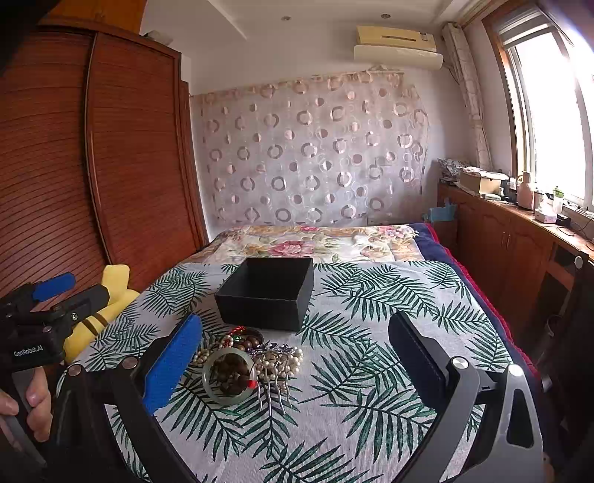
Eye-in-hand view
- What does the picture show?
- A bedroom seen from a gripper's camera, with a box and a pile of jewellery-like items on a leaf-patterned bedspread, a wooden wardrobe on the left, and a cabinet under a window on the right.
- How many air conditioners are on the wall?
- There is one air conditioner on the wall.
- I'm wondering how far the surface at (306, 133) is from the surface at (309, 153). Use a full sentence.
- As the crow flies, the surface at (309, 153) to the surface at (306, 133) is 0.6 ft.
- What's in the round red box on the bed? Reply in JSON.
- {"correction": "The box on the bed is black and rectangular, not round and red.", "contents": "can't be seen from this angle"}
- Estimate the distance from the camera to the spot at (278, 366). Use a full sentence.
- The spot at (278, 366) lies at roughly 0.8 ft from the camera.
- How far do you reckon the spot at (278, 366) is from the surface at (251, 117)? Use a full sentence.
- In the real scene, the spot at (278, 366) and the surface at (251, 117) are separated by 7.4 ft, point to point.
